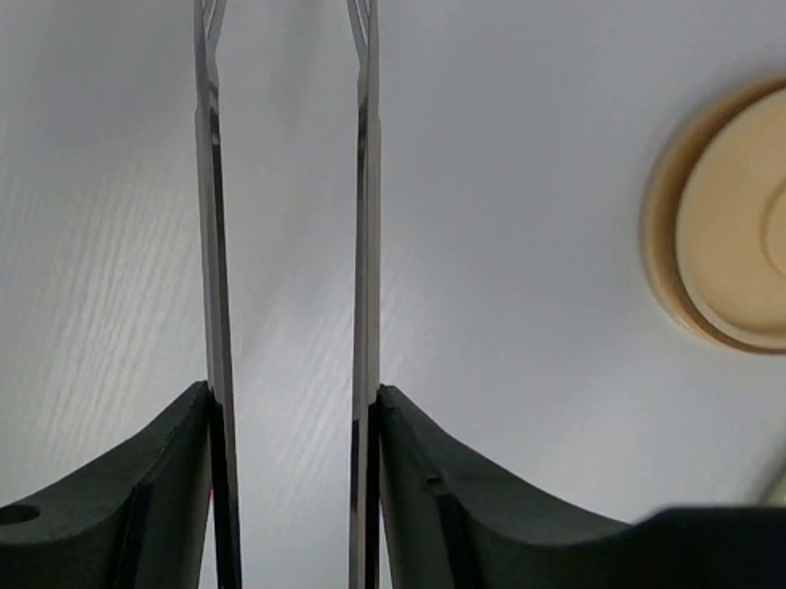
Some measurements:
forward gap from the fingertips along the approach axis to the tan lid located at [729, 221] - 11 cm
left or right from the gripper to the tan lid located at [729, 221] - right
